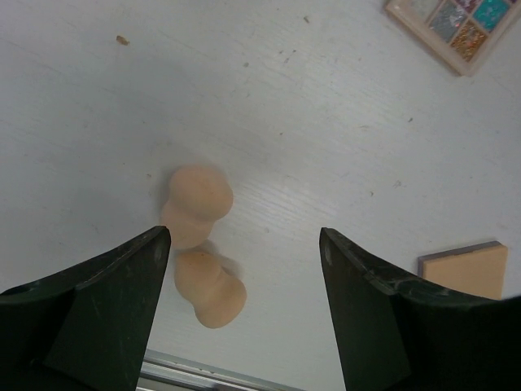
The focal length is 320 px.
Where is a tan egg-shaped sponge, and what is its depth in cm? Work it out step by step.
Position in the image: (216, 293)
Endpoints: (176, 258), (235, 316)
Apparent size = sqrt((235 - 176)^2 + (316 - 258)^2) = 83 px
Real size ≈ 5.6 cm
Depth = focal length * real size / apparent size = 320 * 5.6 / 83 = 21.6 cm
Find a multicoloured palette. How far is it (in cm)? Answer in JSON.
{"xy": [461, 30], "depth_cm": 19.4}
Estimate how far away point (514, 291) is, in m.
0.277
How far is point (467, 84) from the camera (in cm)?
20.8
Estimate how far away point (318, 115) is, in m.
0.205
